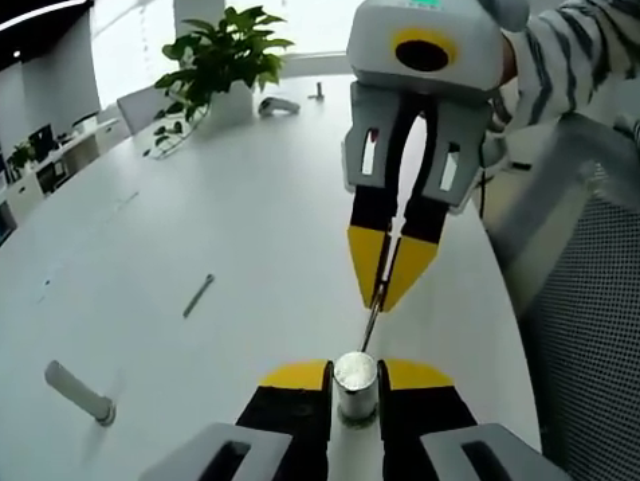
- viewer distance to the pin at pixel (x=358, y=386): 11 cm
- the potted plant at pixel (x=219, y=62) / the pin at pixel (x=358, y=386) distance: 82 cm
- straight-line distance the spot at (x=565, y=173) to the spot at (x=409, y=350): 21 cm
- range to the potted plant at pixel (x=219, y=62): 64 cm
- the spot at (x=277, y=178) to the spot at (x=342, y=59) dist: 208 cm
